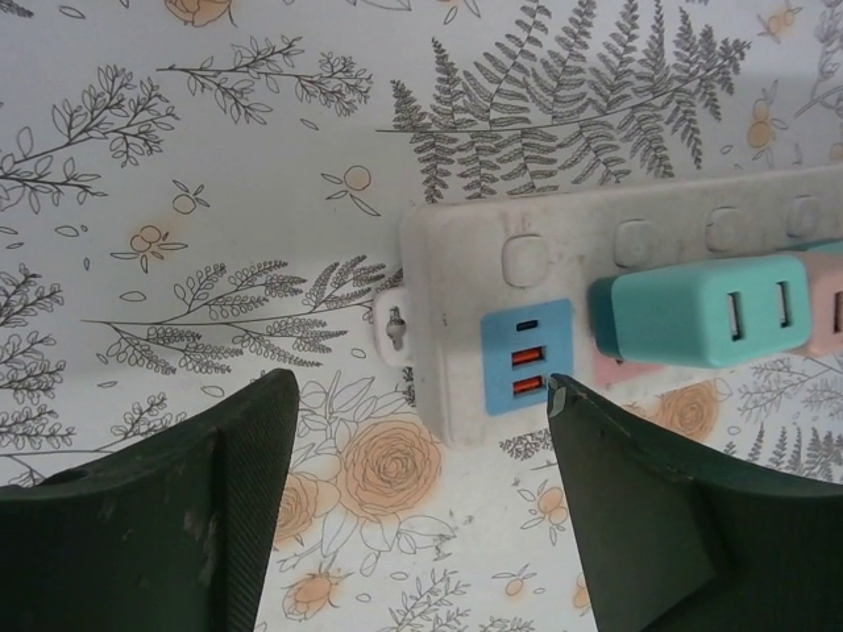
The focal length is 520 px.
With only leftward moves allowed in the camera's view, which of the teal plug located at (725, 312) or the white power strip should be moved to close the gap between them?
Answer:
the teal plug
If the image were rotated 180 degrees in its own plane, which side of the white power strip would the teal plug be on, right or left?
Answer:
left
